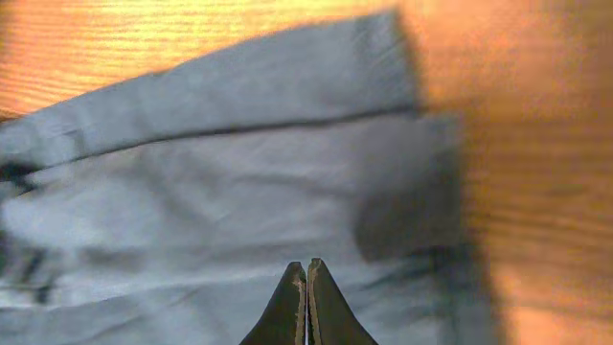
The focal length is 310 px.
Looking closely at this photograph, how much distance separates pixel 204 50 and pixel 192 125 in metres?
0.048

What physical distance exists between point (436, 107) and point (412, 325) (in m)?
0.103

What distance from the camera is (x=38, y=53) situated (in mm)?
254

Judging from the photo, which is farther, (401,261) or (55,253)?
(55,253)

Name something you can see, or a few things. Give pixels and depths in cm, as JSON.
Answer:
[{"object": "blue cloth", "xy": [239, 192], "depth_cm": 18.0}]

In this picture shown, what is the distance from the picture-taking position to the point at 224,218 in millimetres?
182

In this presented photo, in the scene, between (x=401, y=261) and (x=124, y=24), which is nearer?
(x=401, y=261)

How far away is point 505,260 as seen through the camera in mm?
133

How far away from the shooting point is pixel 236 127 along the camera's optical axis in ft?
0.616

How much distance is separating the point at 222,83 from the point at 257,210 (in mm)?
81

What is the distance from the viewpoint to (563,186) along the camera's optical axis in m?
0.129

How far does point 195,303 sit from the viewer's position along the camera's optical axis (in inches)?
7.38

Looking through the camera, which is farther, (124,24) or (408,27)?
(124,24)

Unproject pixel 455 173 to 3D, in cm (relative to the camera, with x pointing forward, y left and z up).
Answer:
(14.3, -7.0, -0.1)

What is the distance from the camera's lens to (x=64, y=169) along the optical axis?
235mm

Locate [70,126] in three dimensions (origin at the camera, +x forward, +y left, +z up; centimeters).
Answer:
(23.3, 17.6, 3.4)

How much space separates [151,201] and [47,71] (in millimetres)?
154

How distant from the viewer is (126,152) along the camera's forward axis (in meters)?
0.215
